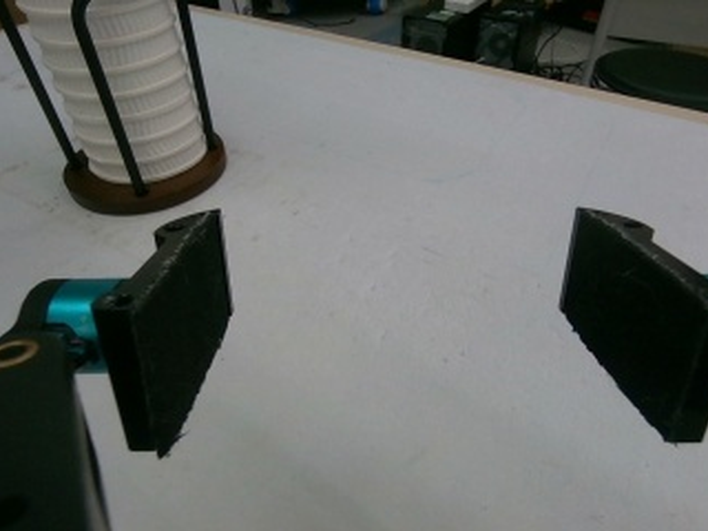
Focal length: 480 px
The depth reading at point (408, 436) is 19 cm.
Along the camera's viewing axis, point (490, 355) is 22 cm out.
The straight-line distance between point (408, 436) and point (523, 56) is 183 cm.
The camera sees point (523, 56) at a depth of 171 cm.
